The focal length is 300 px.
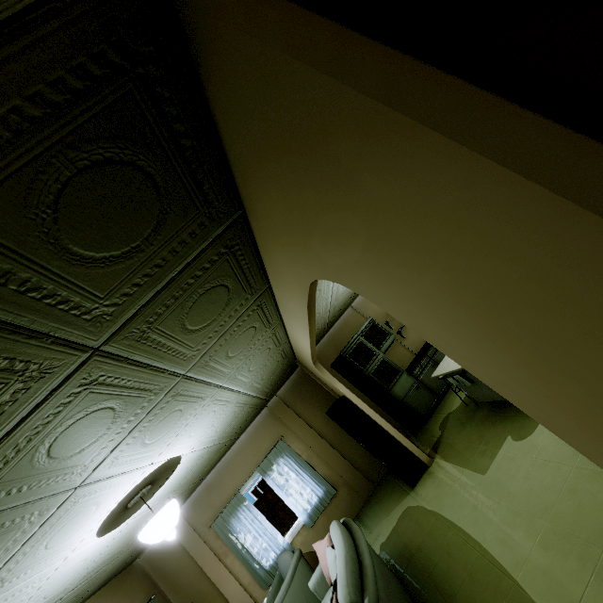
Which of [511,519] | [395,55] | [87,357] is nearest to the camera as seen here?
[395,55]

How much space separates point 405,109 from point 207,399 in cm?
320

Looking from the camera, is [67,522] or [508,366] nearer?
[508,366]

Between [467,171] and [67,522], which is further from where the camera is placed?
[67,522]

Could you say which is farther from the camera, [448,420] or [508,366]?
[448,420]

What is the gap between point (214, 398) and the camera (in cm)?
334

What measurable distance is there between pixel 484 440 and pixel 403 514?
1.66m

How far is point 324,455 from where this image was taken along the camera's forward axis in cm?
644

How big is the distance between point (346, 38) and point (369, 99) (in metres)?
0.11

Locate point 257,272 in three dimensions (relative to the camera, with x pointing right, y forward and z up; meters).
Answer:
(-0.33, 2.25, 0.21)

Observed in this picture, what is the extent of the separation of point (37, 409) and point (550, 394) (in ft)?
6.72

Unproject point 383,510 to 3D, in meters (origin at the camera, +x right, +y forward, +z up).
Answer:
(1.39, 5.08, -3.52)

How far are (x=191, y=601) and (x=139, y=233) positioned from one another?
763 cm

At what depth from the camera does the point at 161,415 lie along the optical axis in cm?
248

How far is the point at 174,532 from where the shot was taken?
323cm

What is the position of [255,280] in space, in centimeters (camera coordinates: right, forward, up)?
(-35, 230, 16)

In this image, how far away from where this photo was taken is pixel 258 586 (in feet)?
18.9

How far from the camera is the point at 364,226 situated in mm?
1007

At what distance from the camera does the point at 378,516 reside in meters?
5.10

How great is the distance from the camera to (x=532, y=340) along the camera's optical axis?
87 centimetres

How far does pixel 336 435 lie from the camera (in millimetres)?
6613

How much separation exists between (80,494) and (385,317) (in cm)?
654

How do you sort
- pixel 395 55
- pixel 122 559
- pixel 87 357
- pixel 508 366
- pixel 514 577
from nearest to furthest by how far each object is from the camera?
1. pixel 395 55
2. pixel 508 366
3. pixel 87 357
4. pixel 514 577
5. pixel 122 559
